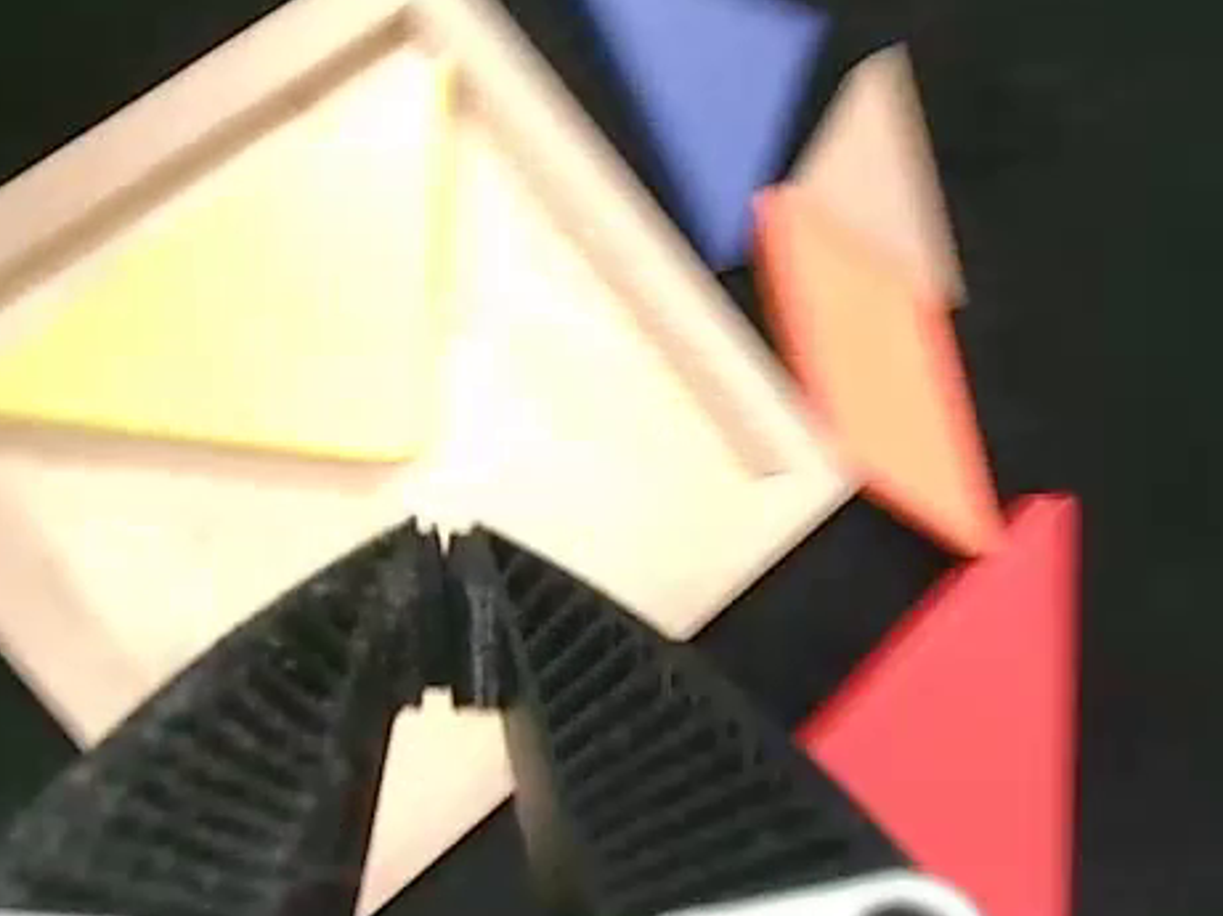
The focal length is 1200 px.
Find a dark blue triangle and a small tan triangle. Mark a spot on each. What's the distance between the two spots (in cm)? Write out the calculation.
Dark blue triangle: at (699, 65), depth ~ 21.1 cm
Small tan triangle: at (887, 160), depth ~ 22.0 cm
Gap across the image ~ 3.9 cm
Depth gap = 22.0 - 21.1 = 0.9 cm
Distance = sqrt(gap across the image**2 + depth gap**2) = sqrt(3.9**2 + 0.9**2) = 4.0 cm
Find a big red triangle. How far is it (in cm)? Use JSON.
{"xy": [974, 720], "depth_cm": 21.3}
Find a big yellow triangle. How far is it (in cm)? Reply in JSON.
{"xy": [261, 306], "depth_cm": 19.0}
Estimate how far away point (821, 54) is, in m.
0.219
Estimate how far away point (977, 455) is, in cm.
21.9
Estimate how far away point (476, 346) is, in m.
0.200
